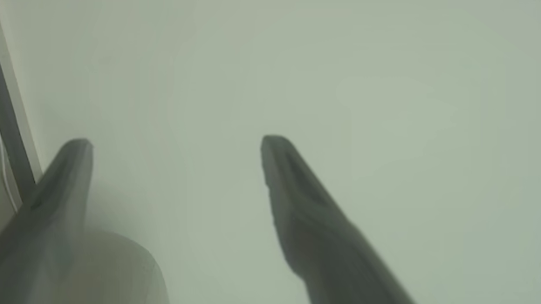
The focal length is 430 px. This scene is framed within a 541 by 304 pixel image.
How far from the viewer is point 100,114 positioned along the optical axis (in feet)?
2.43

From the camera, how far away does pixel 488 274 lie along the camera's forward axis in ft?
3.06

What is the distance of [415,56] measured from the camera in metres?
0.68

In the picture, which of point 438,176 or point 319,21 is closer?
point 319,21

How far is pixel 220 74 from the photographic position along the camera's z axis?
0.69m

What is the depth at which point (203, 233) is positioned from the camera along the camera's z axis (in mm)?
905

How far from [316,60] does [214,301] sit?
646 millimetres

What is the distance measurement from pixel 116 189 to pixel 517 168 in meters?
0.72

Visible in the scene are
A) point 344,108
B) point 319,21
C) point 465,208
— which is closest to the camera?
point 319,21

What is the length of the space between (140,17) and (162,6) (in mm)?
41

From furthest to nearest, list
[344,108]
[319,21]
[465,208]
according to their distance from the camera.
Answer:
1. [465,208]
2. [344,108]
3. [319,21]

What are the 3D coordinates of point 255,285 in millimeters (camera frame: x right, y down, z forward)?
(-35, 299, 994)

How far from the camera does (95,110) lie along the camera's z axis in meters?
0.73

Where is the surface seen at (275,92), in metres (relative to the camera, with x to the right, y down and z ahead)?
(0.009, -0.098, 0.714)

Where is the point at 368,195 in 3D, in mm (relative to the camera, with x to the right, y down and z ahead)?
(175, 77, 830)

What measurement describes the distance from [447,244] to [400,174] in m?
0.19

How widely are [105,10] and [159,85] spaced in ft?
0.50

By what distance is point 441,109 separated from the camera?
28.66 inches

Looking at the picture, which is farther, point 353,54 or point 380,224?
point 380,224

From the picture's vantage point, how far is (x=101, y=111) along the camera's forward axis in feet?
2.42

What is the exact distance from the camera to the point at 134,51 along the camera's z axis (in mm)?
670

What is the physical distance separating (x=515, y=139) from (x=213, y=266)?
2.024 ft
